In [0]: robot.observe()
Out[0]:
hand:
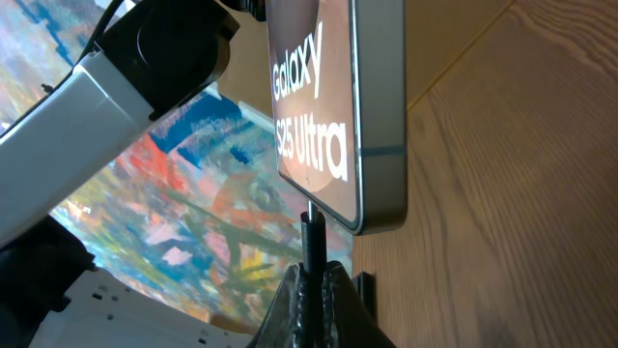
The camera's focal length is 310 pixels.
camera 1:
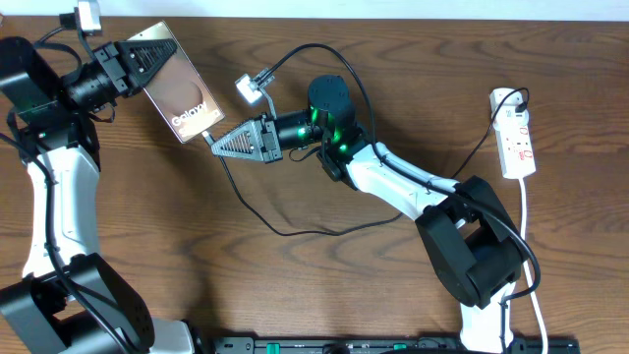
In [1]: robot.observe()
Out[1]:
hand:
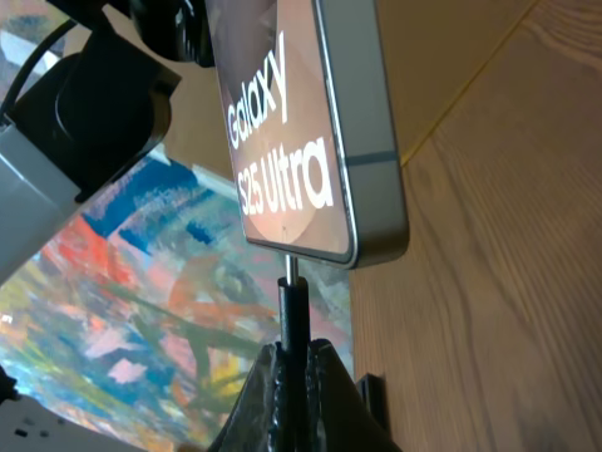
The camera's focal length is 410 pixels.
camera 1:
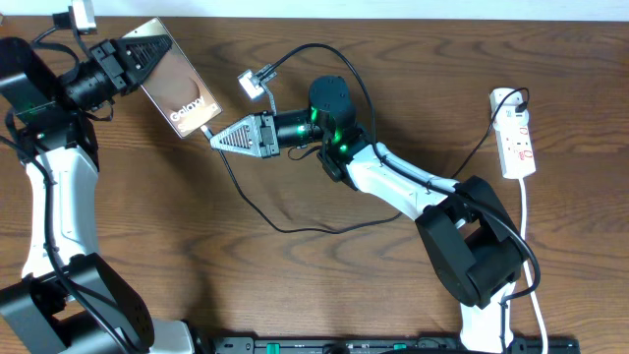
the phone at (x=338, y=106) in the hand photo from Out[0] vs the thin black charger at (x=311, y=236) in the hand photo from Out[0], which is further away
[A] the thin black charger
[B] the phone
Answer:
[A] the thin black charger
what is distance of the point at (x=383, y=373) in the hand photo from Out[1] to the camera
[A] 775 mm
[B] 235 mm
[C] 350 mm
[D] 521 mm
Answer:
[D] 521 mm
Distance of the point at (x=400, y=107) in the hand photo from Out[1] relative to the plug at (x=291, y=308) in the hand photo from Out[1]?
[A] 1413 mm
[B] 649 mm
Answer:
[B] 649 mm
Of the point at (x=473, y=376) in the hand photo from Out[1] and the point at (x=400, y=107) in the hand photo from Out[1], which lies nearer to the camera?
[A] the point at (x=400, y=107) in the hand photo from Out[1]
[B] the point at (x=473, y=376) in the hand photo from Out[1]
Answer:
[B] the point at (x=473, y=376) in the hand photo from Out[1]
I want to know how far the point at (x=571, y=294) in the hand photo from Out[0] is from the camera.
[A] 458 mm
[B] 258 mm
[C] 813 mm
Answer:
[B] 258 mm
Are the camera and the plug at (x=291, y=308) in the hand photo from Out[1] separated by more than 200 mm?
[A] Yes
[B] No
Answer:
[B] No
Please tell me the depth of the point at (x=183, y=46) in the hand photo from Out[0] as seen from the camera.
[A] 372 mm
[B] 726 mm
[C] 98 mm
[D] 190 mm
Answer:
[D] 190 mm
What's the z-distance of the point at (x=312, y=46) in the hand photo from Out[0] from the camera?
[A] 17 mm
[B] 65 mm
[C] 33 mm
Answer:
[B] 65 mm
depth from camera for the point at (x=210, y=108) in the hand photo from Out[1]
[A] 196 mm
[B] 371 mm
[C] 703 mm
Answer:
[C] 703 mm
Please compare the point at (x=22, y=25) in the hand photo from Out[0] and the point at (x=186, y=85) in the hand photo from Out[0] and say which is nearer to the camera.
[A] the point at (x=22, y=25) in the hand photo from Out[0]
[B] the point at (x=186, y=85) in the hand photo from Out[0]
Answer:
[B] the point at (x=186, y=85) in the hand photo from Out[0]
